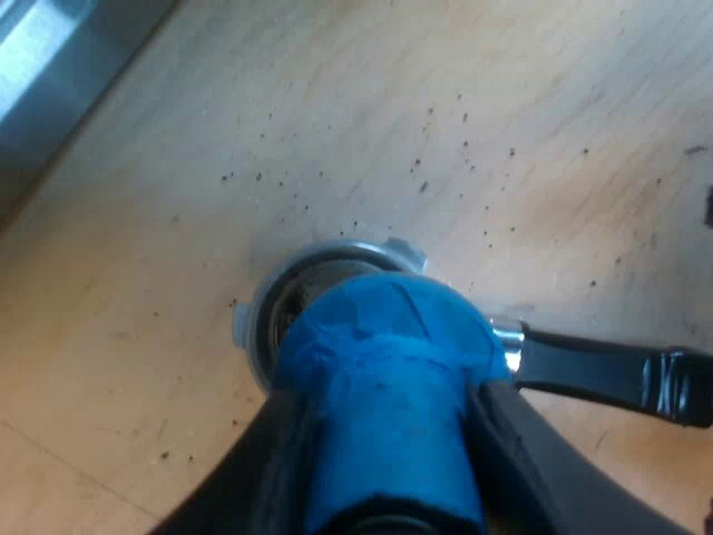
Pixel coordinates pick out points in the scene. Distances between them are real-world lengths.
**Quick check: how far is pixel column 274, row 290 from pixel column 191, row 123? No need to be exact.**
roughly 7 cm

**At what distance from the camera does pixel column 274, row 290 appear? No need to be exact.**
Pixel column 274, row 290 sits about 21 cm away.

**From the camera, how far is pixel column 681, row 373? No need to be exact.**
Maybe 24 cm.

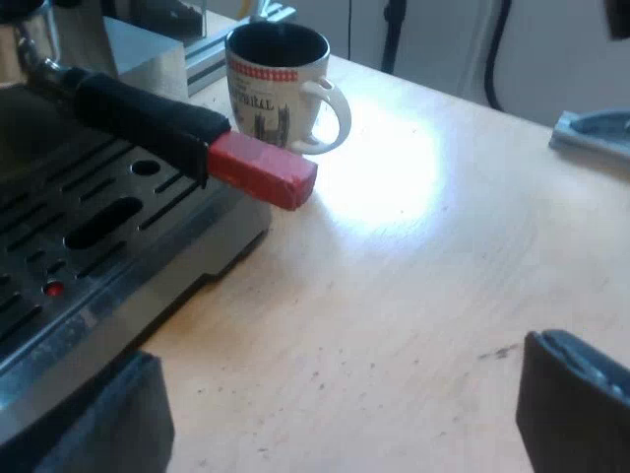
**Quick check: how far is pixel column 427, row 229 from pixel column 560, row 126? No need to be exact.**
roughly 21 cm

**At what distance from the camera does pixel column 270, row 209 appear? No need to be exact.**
Pixel column 270, row 209 sits about 44 cm away.

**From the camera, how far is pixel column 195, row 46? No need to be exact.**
Maybe 61 cm.

